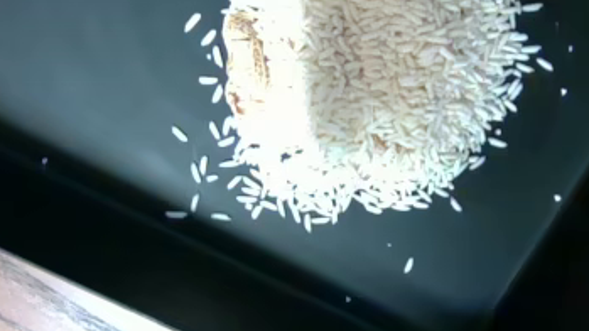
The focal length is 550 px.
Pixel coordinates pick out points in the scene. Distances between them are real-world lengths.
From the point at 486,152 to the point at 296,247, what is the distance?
0.245ft

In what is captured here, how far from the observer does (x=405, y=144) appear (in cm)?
18.3

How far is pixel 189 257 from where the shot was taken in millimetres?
193

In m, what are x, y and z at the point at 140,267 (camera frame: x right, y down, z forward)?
(-0.047, 0.032, 0.175)

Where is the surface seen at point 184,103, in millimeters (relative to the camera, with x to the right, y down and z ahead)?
(-36, -20, 187)

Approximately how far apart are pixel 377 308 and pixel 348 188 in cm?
4.7

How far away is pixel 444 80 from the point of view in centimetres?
17.7

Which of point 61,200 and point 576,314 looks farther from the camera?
point 61,200

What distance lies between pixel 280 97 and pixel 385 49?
1.46 inches

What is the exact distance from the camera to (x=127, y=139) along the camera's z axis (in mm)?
190

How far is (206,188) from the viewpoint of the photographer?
193 millimetres

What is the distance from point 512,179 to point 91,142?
0.14 metres

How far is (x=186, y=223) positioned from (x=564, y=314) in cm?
13.1

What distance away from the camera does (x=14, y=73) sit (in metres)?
0.19

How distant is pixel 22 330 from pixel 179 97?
0.11 m

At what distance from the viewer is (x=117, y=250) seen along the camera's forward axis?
0.582 ft

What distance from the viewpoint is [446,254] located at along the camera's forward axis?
0.635 ft

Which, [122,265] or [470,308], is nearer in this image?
[122,265]

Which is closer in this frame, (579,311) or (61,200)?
(579,311)

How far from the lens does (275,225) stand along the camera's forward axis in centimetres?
19.4

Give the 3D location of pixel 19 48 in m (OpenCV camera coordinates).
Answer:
(-0.088, -0.038, 0.186)
